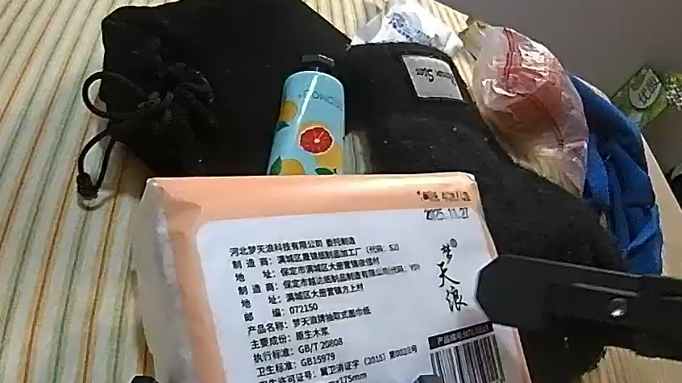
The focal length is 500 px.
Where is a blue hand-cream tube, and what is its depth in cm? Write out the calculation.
Position in the image: (310, 117)
Opposite edges: (279, 114), (345, 117)
Size in the image = sqrt((345 - 279)^2 + (117 - 114)^2) = 66 px
True size ≈ 2.5 cm
Depth = focal length * true size / size in the image = 500 * 2.5 / 66 = 18.9 cm
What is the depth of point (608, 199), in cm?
27.5
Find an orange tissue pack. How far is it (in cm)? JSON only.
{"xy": [330, 335], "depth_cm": 11.6}
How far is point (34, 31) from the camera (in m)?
0.19
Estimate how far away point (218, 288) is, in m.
0.11
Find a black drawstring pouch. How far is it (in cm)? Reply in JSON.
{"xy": [185, 85], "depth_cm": 15.5}
